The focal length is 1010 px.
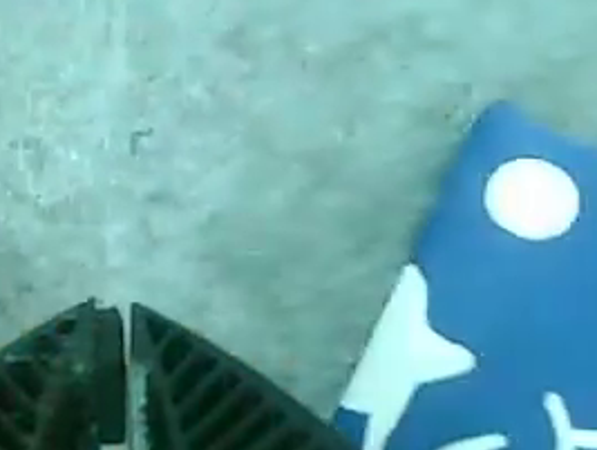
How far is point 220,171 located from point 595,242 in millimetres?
49

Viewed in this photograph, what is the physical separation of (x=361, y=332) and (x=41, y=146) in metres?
0.054

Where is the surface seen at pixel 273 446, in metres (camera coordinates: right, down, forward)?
(-0.003, 0.023, 0.105)

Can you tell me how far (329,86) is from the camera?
0.459 ft

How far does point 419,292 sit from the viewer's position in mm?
138

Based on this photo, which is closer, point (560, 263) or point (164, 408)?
point (164, 408)

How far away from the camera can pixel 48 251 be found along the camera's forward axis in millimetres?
139

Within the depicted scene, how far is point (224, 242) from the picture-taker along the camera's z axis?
143 millimetres

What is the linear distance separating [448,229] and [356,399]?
1.03 inches

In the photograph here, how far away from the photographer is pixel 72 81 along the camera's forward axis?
0.435ft

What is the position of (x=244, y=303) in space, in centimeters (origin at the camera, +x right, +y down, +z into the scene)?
(-0.8, 1.1, 14.6)

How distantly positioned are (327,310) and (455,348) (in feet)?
0.071

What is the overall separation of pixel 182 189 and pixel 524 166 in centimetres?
4.5

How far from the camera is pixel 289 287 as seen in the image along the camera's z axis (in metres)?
0.147

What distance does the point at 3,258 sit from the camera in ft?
0.451

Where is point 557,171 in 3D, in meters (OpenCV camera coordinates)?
(0.033, -0.007, 0.133)

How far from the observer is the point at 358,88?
5.55 inches

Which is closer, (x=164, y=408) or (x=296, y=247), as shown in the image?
(x=164, y=408)

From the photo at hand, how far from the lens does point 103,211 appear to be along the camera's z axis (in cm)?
13.8

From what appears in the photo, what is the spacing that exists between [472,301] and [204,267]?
0.037 metres
